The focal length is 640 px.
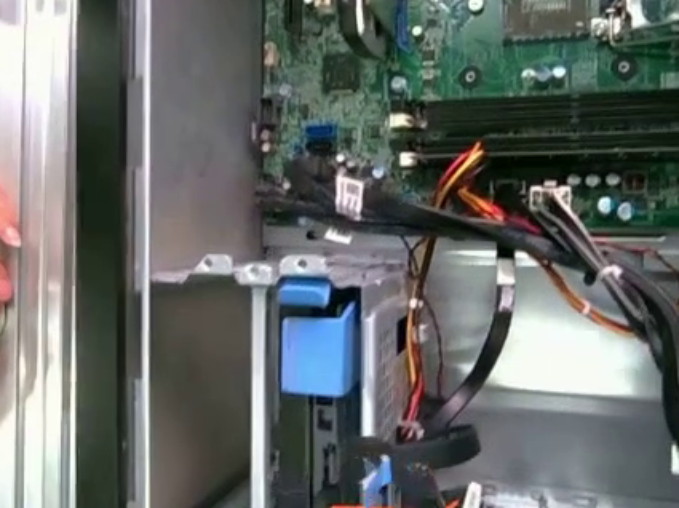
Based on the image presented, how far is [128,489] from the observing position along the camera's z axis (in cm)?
22.7

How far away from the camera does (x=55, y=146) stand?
0.433m

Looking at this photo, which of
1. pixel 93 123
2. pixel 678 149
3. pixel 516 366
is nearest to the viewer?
pixel 93 123

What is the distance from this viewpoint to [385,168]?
0.347 metres

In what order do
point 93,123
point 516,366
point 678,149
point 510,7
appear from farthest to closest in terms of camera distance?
point 516,366, point 510,7, point 678,149, point 93,123

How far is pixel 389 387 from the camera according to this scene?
25.6 cm

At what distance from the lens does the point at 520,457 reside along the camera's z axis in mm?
353

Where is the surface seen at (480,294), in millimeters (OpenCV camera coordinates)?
(77, 22, 354)

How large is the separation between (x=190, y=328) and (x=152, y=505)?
0.262 ft

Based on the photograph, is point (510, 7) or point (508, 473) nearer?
point (510, 7)

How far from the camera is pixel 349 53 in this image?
352 mm

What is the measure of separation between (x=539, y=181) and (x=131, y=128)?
0.200 meters

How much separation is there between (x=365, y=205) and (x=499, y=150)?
8.7 centimetres

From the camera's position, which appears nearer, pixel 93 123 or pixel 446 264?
pixel 93 123

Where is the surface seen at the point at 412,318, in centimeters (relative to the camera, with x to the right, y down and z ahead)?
(3.4, 3.0, 29.6)

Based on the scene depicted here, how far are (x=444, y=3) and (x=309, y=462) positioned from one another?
245mm

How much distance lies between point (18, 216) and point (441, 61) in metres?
0.313

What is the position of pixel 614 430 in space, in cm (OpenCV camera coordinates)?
(14.4, 9.2, 33.9)

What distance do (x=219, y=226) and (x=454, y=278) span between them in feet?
0.435

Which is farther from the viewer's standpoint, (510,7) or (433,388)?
(433,388)

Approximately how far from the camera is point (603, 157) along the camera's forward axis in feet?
1.003

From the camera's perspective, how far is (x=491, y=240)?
0.920ft

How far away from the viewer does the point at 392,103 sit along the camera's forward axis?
32.9 centimetres
